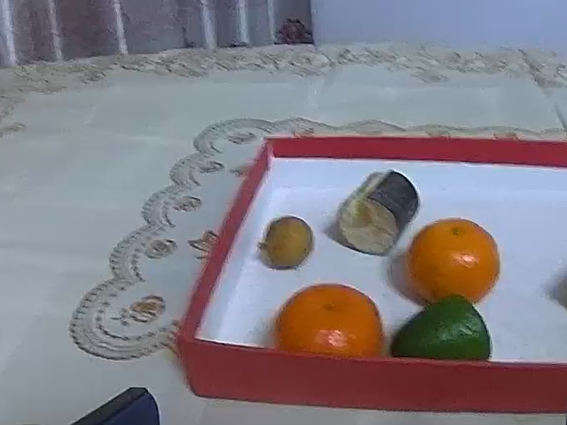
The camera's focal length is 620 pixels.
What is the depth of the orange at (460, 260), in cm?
28.3
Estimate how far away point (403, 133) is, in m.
0.467
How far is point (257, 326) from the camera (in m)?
0.279
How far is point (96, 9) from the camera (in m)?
0.909
